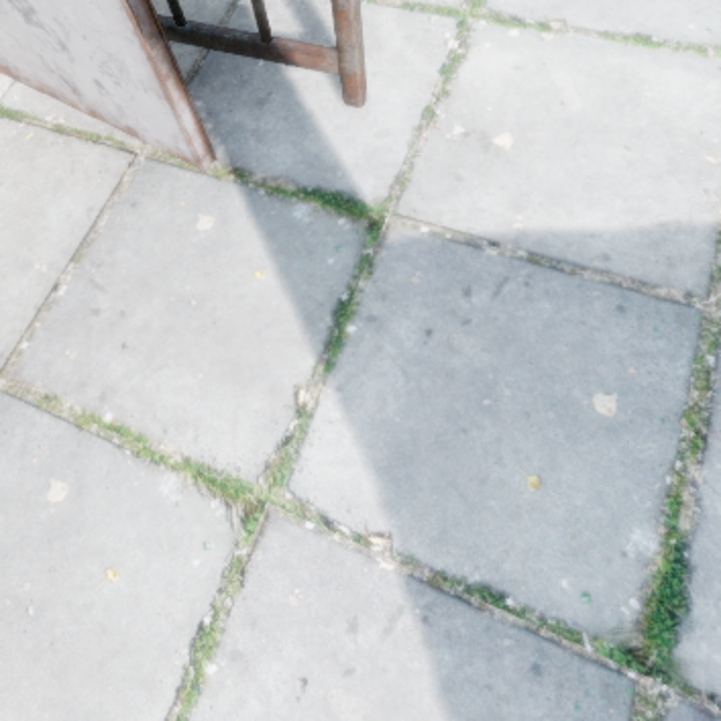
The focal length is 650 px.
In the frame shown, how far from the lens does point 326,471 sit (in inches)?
76.6

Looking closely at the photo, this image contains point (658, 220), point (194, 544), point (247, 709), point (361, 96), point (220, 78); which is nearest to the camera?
point (247, 709)

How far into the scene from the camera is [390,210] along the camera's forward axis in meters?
2.22

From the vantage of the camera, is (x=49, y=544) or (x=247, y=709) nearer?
(x=247, y=709)

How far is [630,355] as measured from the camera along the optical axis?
6.61 ft

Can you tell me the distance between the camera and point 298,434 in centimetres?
198

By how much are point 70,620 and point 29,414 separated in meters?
0.63

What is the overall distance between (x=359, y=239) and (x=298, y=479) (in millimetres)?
807

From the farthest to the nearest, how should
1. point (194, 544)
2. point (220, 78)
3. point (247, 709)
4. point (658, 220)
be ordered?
point (220, 78) → point (658, 220) → point (194, 544) → point (247, 709)

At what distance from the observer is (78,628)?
6.04 ft

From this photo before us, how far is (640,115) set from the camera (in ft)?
7.51

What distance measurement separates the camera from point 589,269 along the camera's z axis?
2.11 meters

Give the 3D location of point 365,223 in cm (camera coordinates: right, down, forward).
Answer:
(1, -48, 221)

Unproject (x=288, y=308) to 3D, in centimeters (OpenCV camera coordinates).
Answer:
(-24, -18, 212)

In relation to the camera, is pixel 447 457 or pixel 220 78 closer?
pixel 447 457

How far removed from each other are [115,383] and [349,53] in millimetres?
1366

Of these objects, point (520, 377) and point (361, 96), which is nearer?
point (520, 377)

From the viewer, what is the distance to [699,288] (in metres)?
2.07

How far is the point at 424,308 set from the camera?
2094mm

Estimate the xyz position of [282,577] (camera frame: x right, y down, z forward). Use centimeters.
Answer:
(-22, 56, 186)

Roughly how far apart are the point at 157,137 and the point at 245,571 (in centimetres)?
144

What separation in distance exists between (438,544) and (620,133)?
149cm

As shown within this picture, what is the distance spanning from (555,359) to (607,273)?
1.10 ft
